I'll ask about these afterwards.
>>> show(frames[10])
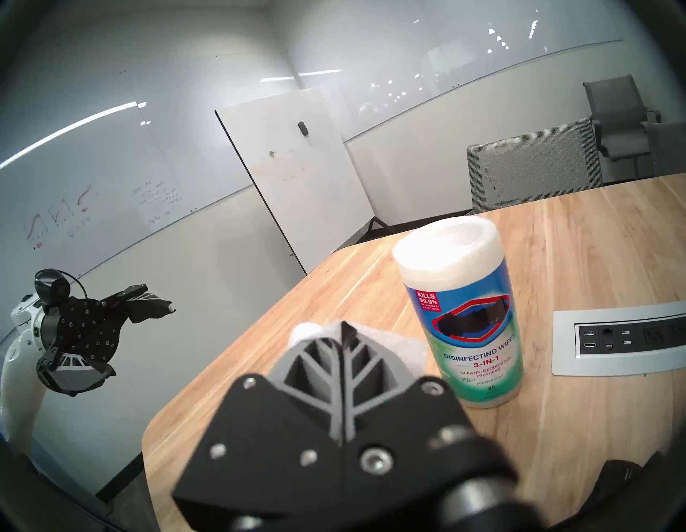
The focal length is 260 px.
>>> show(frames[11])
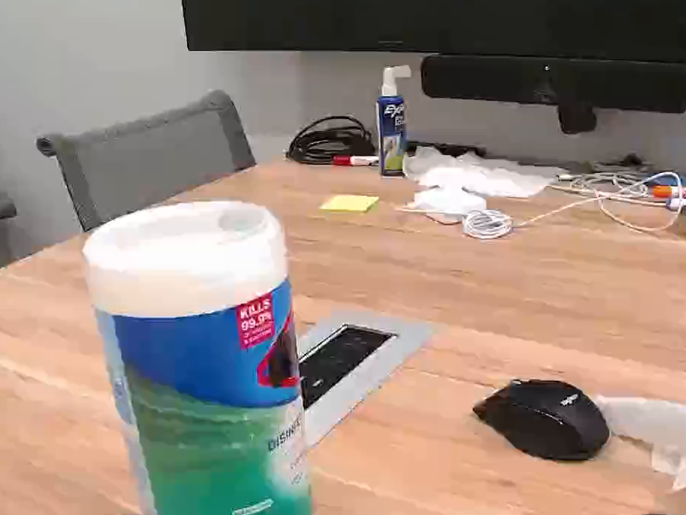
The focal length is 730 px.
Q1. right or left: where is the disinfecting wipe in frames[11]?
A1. left

